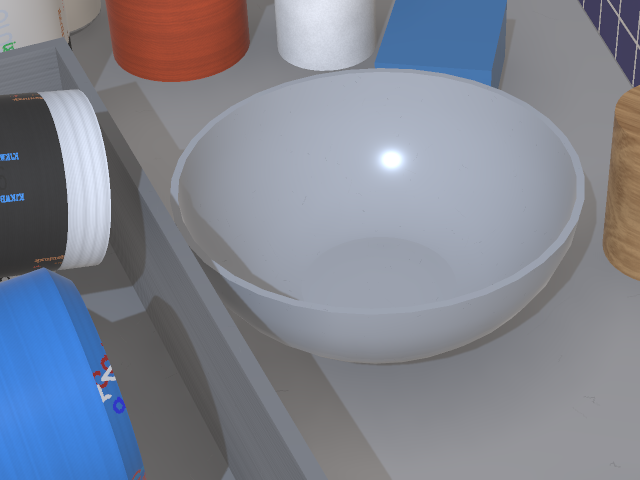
Operator: In this picture, how far from the camera is the bowl at pixel <378, 211>, in centimetres? Digits only.
Robot: 63.8
Operator: Can you tell how far pixel <417, 336> is from the camera, in centimetres? Digits only.
Robot: 52.2
Operator: what is distance of pixel <396, 455> to the camera
Measure in centimetres. Digits only.
Robot: 53.7
Operator: Estimate depth: pixel <388, 1>. Measure in centimetres. Digits only.
Robot: 79.2
Operator: For pixel <185, 435> and pixel <29, 318>, which is farther from the camera?
Robot: pixel <185, 435>
Operator: Tell me how far into the scene pixel <602, 242> sits, measured from the camera. Measure in centimetres. Digits only.
Robot: 62.6
